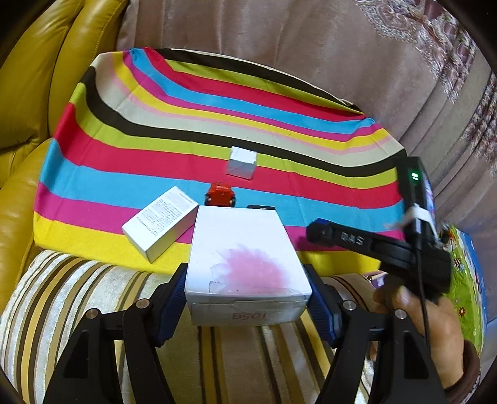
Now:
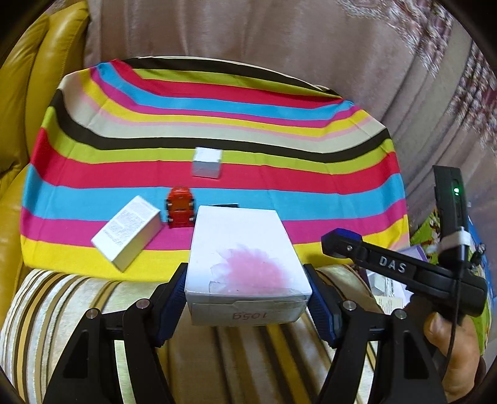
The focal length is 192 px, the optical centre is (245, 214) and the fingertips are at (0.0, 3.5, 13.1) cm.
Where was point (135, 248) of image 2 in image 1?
[169, 239]
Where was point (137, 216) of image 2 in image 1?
[174, 207]
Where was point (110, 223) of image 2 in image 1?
[144, 211]
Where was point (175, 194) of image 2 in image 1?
[216, 189]
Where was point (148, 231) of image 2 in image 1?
[184, 224]
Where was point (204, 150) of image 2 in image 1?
[240, 150]
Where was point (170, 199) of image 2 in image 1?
[210, 194]
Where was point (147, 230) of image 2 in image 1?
[183, 222]
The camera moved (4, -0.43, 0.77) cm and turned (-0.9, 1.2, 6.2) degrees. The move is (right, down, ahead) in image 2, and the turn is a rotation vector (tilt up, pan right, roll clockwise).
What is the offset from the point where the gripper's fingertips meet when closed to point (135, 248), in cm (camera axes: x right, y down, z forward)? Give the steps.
Same point in image 1: (169, 239)
Lens distortion: too large to triangulate
Depth by eye ≈ 19.1 cm
Right of the camera ≈ -12.5 cm
Down from the camera ≈ 3.8 cm
From the fingertips = (right, down, depth) - fingertips = (-12.5, 3.8, 19.1) - (0.0, 3.5, 13.1) = (-12.5, 0.3, 6.0) cm
Between the fingers? no
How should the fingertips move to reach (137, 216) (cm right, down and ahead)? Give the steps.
Same point in image 1: (174, 207)
Lens distortion: too large to triangulate
Depth by eye ≈ 19.4 cm
Right of the camera ≈ -12.3 cm
Down from the camera ≈ 0.2 cm
From the fingertips = (right, down, depth) - fingertips = (-12.3, 0.2, 19.4) - (0.0, 3.5, 13.1) = (-12.3, -3.3, 6.3) cm
Between the fingers? no
